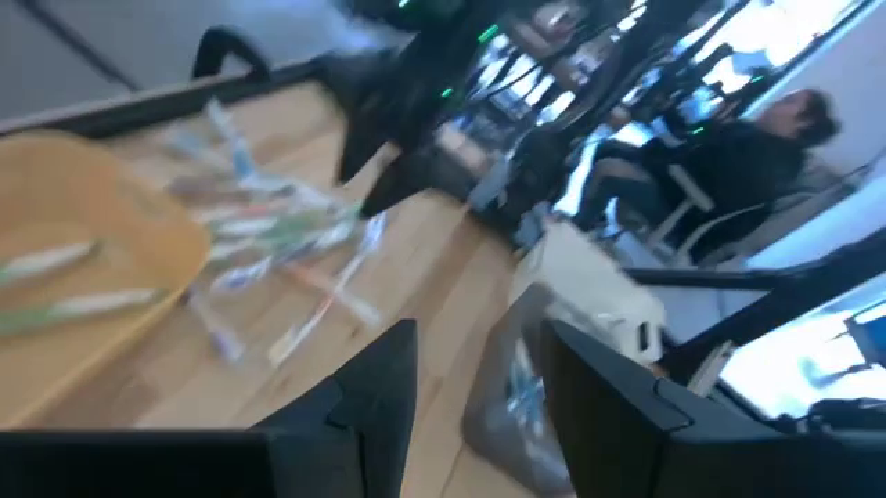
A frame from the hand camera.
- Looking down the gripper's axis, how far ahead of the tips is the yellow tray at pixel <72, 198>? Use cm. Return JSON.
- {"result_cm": 23.5}
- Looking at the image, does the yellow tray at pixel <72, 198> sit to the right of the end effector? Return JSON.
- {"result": false}
